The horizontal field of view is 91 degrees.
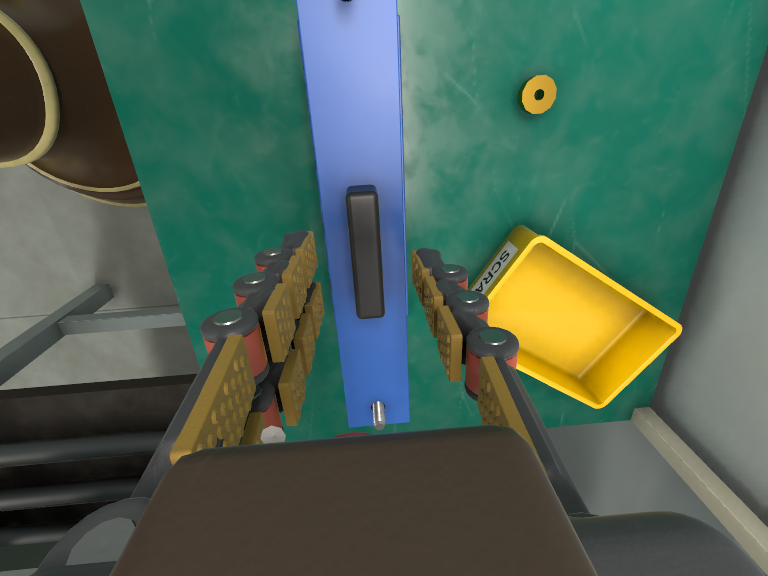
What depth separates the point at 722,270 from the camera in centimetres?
40.1

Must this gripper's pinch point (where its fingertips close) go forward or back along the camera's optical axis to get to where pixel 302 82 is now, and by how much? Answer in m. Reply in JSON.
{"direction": "forward", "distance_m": 0.148}

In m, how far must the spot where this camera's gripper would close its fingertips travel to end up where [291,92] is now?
0.234

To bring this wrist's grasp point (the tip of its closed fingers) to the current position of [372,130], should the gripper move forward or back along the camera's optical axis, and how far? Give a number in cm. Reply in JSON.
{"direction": "forward", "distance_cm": 1.9}

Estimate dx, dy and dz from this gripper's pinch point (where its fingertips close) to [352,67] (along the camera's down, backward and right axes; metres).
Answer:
(-0.102, -0.007, -0.007)

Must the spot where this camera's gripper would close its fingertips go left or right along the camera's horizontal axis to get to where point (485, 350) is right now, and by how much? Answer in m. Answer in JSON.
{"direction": "right", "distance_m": 0.036}

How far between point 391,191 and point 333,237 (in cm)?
4.1

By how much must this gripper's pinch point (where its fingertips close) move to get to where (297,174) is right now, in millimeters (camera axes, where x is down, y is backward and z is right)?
(-104, -179, -72)

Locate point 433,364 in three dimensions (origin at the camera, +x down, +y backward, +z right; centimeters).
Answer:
(9.1, -45.1, 5.9)

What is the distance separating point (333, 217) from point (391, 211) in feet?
0.104

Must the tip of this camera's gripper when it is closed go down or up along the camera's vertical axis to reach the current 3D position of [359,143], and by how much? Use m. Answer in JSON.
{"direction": "up", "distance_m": 0.072}

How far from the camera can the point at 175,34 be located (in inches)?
11.69

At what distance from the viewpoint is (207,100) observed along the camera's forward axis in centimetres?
31.8

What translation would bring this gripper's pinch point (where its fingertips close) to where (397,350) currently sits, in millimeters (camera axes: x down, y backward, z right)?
(41, -76, 17)

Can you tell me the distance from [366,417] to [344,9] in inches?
9.33

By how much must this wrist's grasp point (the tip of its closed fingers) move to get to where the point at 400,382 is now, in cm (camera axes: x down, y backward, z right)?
(6.4, -8.8, 1.9)

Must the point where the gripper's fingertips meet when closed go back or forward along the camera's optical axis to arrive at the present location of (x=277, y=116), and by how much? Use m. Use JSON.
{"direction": "forward", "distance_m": 0.158}

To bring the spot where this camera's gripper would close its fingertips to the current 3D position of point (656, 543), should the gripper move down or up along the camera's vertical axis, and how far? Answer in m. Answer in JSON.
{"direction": "down", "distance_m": 0.029}

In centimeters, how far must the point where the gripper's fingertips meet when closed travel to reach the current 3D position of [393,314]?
6.8

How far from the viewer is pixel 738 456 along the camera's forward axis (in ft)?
1.310
